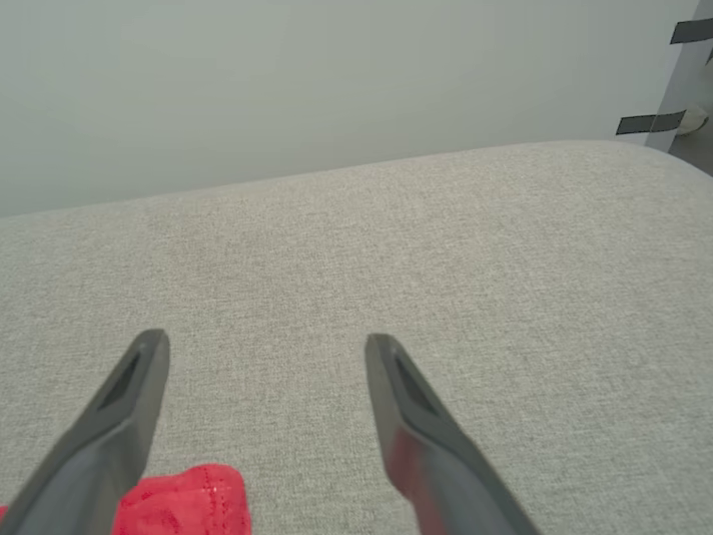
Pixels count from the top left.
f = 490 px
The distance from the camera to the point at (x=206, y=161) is 0.561 meters.
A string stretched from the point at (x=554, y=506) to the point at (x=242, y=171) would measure 0.478 meters.
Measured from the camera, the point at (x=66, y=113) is 0.504 meters away.
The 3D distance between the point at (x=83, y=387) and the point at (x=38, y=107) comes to 0.423 meters.
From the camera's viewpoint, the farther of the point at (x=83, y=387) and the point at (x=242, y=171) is the point at (x=242, y=171).
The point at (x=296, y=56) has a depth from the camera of 0.502 meters.
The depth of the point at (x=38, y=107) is 0.496 meters.
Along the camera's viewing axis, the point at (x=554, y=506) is 0.195 meters out.
